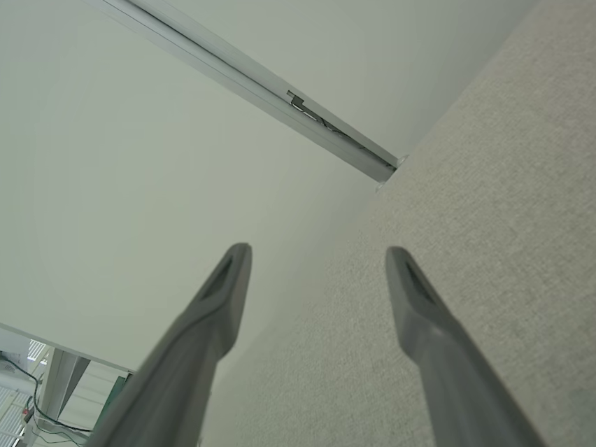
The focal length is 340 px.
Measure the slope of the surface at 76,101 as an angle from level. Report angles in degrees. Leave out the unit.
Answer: 89
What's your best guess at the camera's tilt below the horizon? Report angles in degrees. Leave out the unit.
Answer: 15
